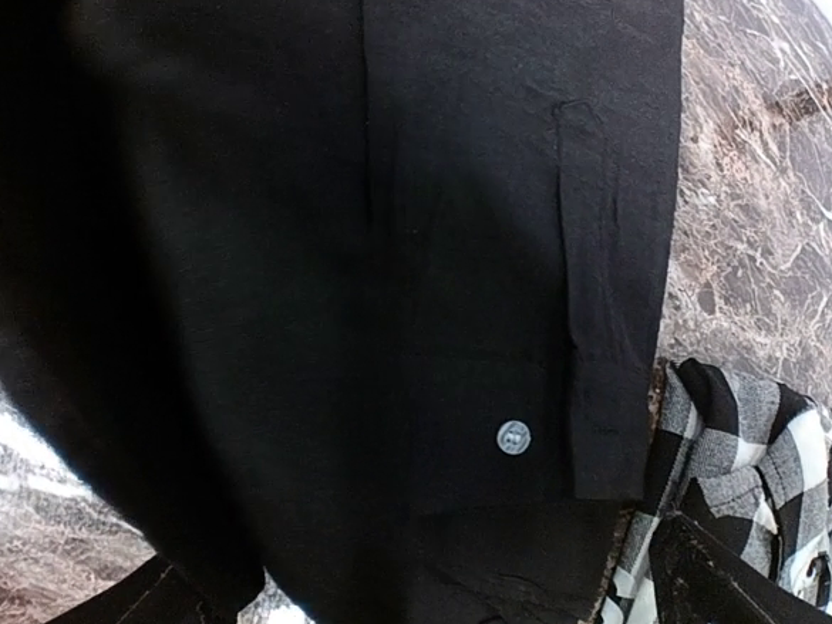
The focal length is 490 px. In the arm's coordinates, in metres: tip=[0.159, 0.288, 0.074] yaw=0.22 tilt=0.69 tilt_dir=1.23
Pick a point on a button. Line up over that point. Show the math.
Button: pixel (515, 437)
Where the gripper would land: (375, 486)
Error right in the picture ≈ 0.048 m
Error up in the picture ≈ 0.013 m
Picture right, in the arm's axes = (cos(yaw), sin(yaw)) = (cos(0.22), sin(0.22)) = (0.976, 0.218)
Picture up, in the arm's axes = (-sin(yaw), cos(yaw)) = (-0.218, 0.976)
Move = error right × picture right + error up × picture up = 0.048 × (0.976, 0.218) + 0.013 × (-0.218, 0.976) = (0.044, 0.023) m
New position = tip + move = (0.159, 0.288) + (0.044, 0.023) = (0.203, 0.311) m
Distance to move = √(0.044² + 0.023²) = 0.050 m
Lined up before moving (within 0.02 m)? 0.050 ≥ 0.02, so no
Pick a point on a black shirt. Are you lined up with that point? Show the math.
Black shirt: pixel (356, 242)
Where the gripper would land: (375, 486)
Error right in the picture ≈ -0.006 m
Error up in the picture ≈ 0.076 m
Picture right, in the arm's axes = (cos(yaw), sin(yaw)) = (cos(0.22), sin(0.22)) = (0.976, 0.218)
Picture up, in the arm's axes = (-sin(yaw), cos(yaw)) = (-0.218, 0.976)
Move = error right × picture right + error up × picture up = -0.006 × (0.976, 0.218) + 0.076 × (-0.218, 0.976) = (-0.022, 0.073) m
New position = tip + move = (0.159, 0.288) + (-0.022, 0.073) = (0.137, 0.361) m
Distance to move = √((-0.022)² + 0.073²) = 0.076 m
Lined up (within 0.02 m)? 0.076 ≥ 0.02, so no
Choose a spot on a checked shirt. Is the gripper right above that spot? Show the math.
Checked shirt: pixel (777, 455)
Where the gripper would land: (375, 486)
Error right in the picture ≈ 0.178 m
Error up in the picture ≈ -0.011 m (measured parallel to the ground, though from here the point appears above the landing spot)
Picture right, in the arm's axes = (cos(yaw), sin(yaw)) = (cos(0.22), sin(0.22)) = (0.976, 0.218)
Picture up, in the arm's axes = (-sin(yaw), cos(yaw)) = (-0.218, 0.976)
Move = error right × picture right + error up × picture up = 0.178 × (0.976, 0.218) + (-0.011) × (-0.218, 0.976) = (0.176, 0.028) m
New position = tip + move = (0.159, 0.288) + (0.176, 0.028) = (0.335, 0.316) m
Distance to move = √(0.176² + 0.028²) = 0.178 m
Lined up (within 0.02 m)? 0.178 ≥ 0.02, so no
